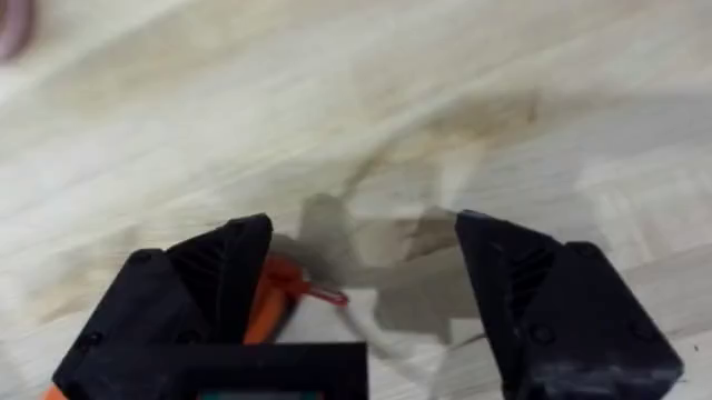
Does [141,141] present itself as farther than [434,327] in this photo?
Yes

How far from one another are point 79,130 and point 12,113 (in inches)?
2.56

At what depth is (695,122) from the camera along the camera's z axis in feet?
0.770

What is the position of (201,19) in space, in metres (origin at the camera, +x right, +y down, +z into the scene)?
(-0.115, -0.127, 0.294)

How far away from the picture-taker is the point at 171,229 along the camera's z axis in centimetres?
29.9

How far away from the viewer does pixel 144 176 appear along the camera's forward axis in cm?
30.4

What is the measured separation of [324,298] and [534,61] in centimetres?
20.3

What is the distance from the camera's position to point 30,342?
322 mm

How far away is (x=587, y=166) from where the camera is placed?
246mm

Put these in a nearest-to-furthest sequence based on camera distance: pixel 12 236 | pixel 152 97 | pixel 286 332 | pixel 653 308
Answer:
1. pixel 653 308
2. pixel 286 332
3. pixel 152 97
4. pixel 12 236

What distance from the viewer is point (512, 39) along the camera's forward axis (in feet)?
0.833

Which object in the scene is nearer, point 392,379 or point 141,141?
point 392,379

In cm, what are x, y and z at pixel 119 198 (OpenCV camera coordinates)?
(-18.3, 0.3, 30.8)

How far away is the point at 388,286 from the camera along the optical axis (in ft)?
0.879

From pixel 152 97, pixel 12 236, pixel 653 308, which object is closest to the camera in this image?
pixel 653 308

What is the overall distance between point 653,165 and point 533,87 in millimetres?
83

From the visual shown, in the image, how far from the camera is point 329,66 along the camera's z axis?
0.276 m

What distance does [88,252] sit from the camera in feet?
1.026

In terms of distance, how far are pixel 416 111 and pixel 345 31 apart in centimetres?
7.3

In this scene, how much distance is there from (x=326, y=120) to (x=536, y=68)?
0.450 ft

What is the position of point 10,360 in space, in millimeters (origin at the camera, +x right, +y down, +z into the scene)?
(-281, 134, 326)

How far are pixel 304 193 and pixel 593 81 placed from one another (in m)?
0.195
